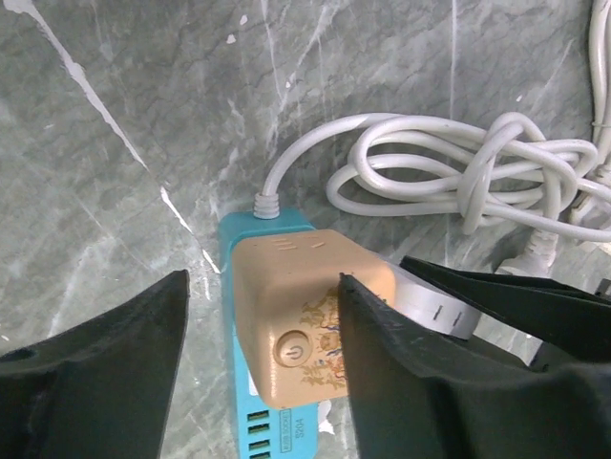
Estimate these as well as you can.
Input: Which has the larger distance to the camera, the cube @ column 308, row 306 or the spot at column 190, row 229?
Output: the spot at column 190, row 229
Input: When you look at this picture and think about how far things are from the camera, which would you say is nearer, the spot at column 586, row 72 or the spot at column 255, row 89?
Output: the spot at column 255, row 89
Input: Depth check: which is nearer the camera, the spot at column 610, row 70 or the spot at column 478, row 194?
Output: the spot at column 478, row 194
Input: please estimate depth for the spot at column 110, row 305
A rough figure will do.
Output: 9 in
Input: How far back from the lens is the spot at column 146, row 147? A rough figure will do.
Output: 8 in
